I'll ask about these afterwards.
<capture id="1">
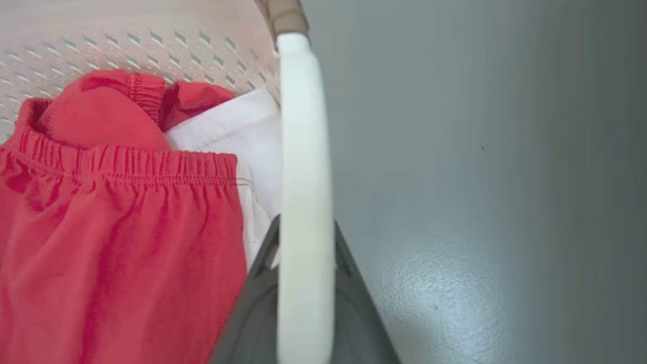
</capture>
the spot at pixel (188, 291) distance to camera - 168mm.
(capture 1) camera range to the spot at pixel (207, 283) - 172mm.
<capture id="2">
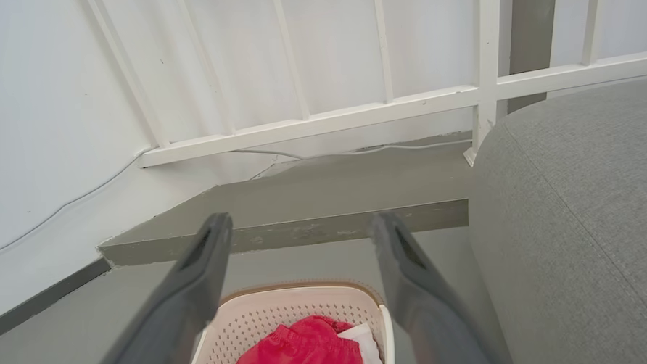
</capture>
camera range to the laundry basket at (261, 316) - 583mm.
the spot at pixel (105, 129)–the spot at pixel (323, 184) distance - 570mm.
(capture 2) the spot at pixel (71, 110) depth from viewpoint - 783mm.
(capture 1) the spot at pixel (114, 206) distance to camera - 164mm.
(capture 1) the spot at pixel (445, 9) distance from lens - 234mm.
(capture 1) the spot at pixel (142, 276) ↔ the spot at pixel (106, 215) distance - 34mm.
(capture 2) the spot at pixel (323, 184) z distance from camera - 940mm.
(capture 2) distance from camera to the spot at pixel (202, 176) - 1046mm.
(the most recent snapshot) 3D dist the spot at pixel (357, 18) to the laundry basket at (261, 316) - 765mm.
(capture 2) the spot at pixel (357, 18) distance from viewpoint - 940mm.
